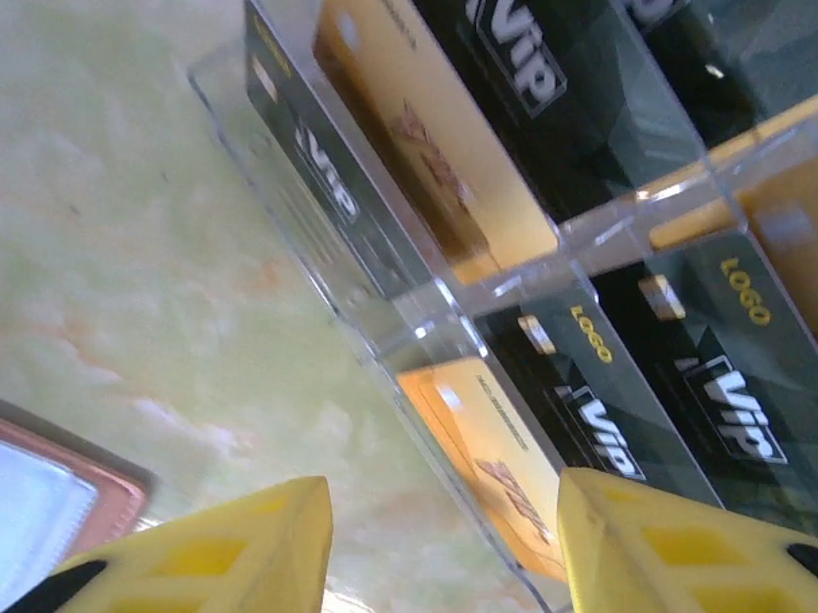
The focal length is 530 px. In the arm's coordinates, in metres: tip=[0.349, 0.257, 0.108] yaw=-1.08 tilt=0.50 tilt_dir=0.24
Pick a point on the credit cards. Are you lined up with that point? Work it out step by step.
Credit cards: at (538, 89)
Spot straight below the gripper: (408, 408)
Offset right in the picture ≈ 0.026 m
Offset up in the picture ≈ 0.083 m
Picture right, in the arm's axes = (cos(yaw), sin(yaw)) = (cos(-1.08), sin(-1.08)) = (0.471, -0.882)
Picture up, in the arm's axes = (-sin(yaw), cos(yaw)) = (0.882, 0.471)
Move = offset right * picture right + offset up * picture up = 0.026 * (0.471, -0.882) + 0.083 * (0.882, 0.471) = (0.085, 0.016) m
Goal = tip + move = (0.349, 0.257) + (0.085, 0.016) = (0.434, 0.273) m
Distance to move = sqrt(0.085^2 + 0.016^2) = 0.086 m
Lined up (within 0.02 m)? 0.086 >= 0.02, so no
